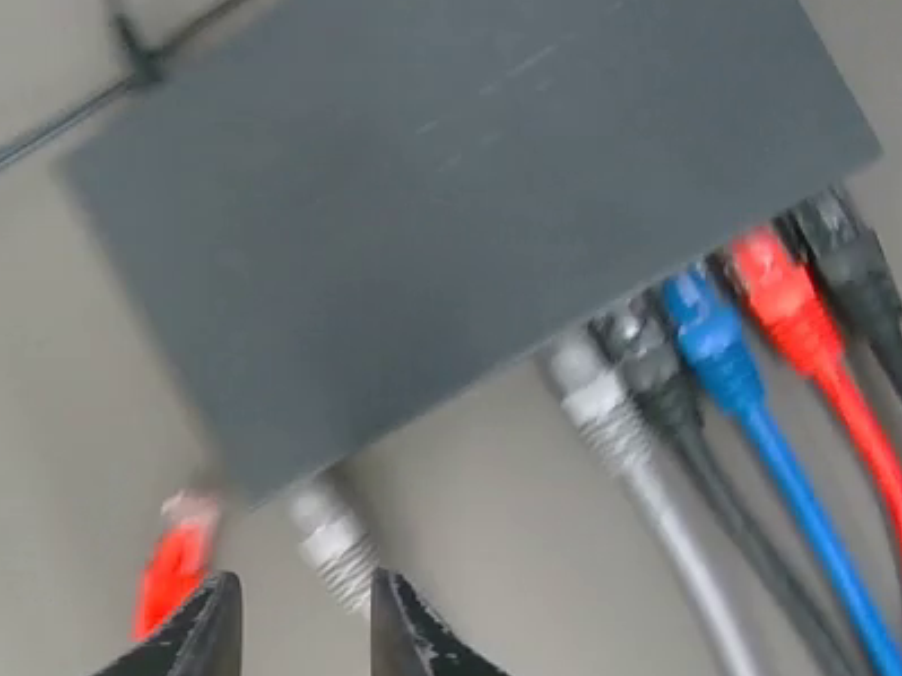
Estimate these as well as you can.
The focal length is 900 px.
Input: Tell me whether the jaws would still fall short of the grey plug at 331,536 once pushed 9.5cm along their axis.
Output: no
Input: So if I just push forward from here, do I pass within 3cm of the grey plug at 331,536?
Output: no
